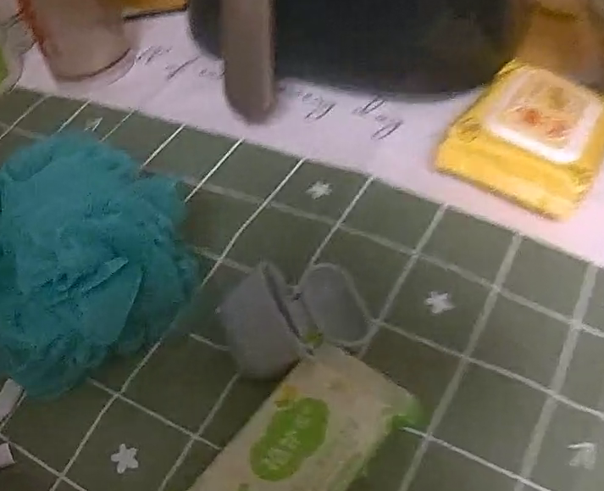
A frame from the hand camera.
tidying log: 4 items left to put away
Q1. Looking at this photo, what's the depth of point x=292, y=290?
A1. 33.4 centimetres.

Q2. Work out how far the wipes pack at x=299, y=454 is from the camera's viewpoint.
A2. 25.4 centimetres.

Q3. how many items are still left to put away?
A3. 4 items

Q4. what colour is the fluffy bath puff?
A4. teal

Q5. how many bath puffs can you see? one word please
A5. one

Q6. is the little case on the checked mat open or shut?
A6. the little case is open.

